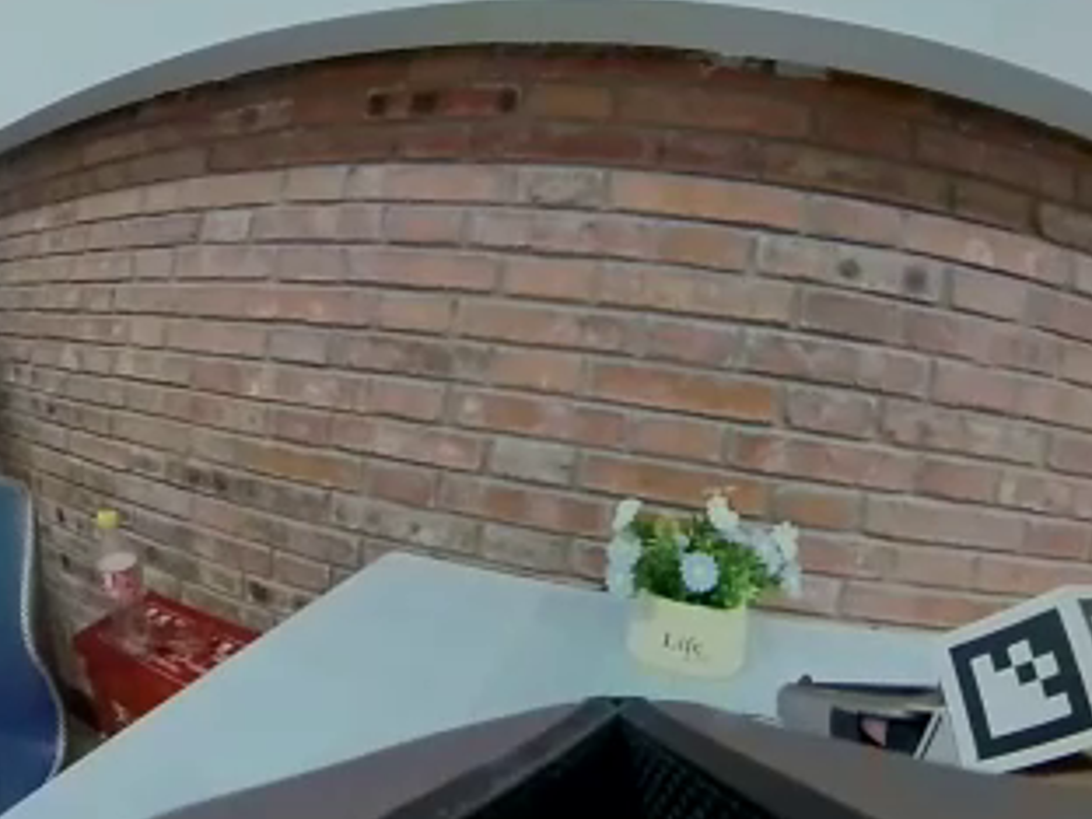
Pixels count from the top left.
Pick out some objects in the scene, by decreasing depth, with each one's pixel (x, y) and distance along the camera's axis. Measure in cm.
plastic bottle: [117, 565]; 60.4 cm
potted white flower plant: [691, 582]; 46.0 cm

